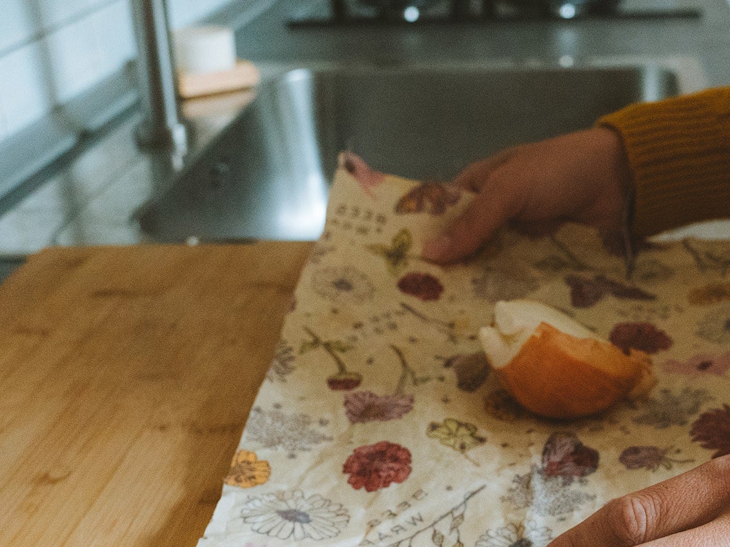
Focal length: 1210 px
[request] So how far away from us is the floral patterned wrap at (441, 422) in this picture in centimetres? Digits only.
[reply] 52.5
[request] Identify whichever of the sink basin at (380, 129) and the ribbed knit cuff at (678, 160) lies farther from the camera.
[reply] sink basin
